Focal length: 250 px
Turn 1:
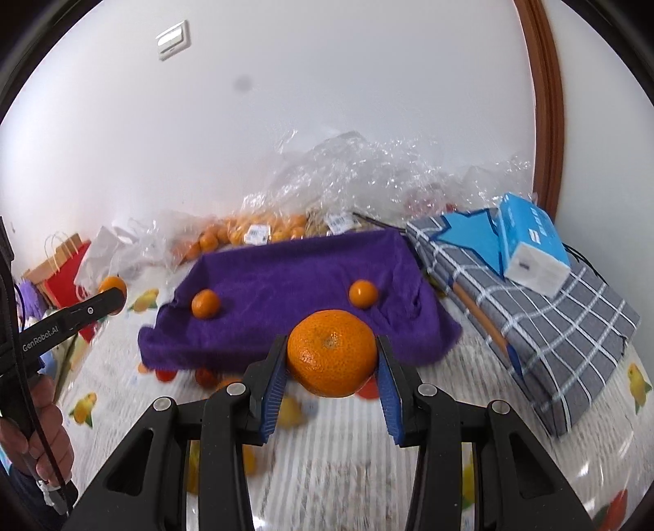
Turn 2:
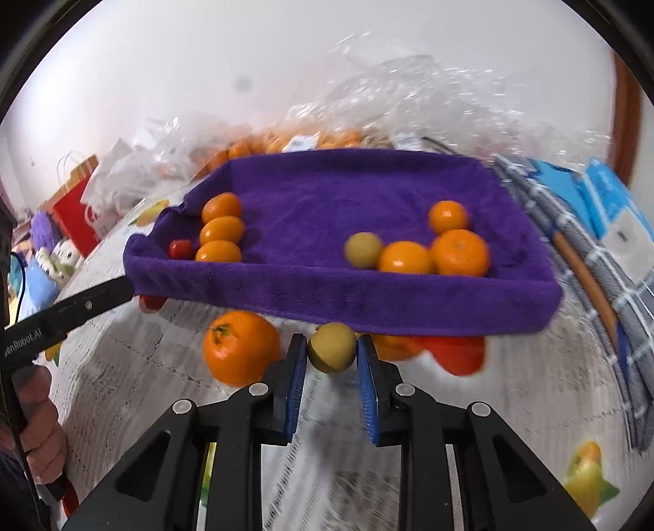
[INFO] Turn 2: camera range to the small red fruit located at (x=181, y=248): 193 mm.
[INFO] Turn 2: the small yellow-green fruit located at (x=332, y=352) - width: 22 mm.
